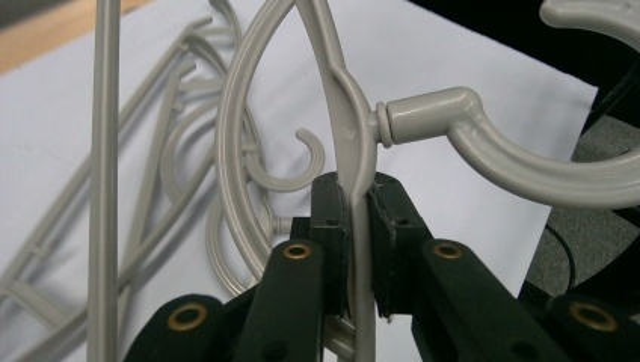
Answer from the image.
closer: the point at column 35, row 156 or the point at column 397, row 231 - the point at column 397, row 231
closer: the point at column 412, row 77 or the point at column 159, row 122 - the point at column 159, row 122
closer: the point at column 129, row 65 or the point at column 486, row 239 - the point at column 486, row 239
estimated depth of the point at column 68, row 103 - 307 mm
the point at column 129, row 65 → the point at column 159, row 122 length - 92 mm
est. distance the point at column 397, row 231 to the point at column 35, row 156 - 331 mm
